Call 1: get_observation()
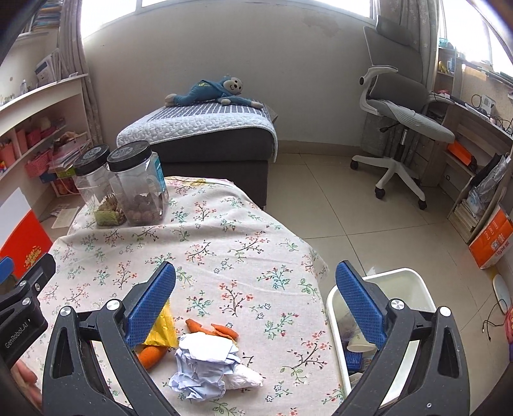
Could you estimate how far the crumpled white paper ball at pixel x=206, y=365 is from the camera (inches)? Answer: Approx. 5.5 inches.
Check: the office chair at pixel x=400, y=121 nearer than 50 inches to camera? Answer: Yes.
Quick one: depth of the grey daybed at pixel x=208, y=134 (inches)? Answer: Approx. 21.7 inches.
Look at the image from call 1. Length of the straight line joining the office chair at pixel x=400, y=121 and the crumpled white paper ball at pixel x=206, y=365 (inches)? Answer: Approx. 40.9 inches.
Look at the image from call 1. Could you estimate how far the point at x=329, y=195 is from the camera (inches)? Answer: Approx. 36.4 inches.
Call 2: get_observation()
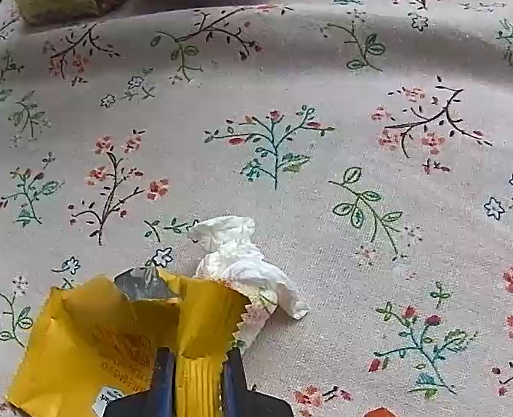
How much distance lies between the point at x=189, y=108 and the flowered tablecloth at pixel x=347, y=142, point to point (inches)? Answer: Approx. 3.1 inches.
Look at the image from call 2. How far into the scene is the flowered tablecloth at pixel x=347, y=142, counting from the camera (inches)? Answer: Approx. 7.7 inches.
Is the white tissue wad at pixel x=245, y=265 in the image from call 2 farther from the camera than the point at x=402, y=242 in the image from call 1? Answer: No.
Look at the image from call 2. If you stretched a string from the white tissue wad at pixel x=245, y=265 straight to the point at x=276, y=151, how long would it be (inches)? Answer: Approx. 2.6 inches.
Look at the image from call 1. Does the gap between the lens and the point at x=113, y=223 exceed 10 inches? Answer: Yes.
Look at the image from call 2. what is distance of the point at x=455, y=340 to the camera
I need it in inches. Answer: Approx. 5.9 inches.
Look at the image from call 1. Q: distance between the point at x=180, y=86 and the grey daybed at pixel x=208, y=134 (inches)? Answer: Approx. 27.7 inches.
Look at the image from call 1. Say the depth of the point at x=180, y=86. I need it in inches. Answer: Approx. 37.2 inches.
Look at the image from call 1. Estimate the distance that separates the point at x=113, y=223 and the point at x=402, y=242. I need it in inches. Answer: Approx. 40.1 inches.
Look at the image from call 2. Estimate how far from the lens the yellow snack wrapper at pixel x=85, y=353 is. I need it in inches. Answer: Approx. 6.4 inches.
